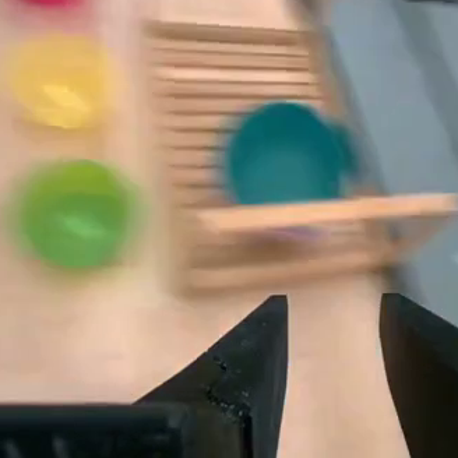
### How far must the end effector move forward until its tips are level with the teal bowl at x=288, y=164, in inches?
16.5 inches

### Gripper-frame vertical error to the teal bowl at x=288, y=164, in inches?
down by 1.9 inches

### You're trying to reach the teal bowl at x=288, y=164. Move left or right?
left

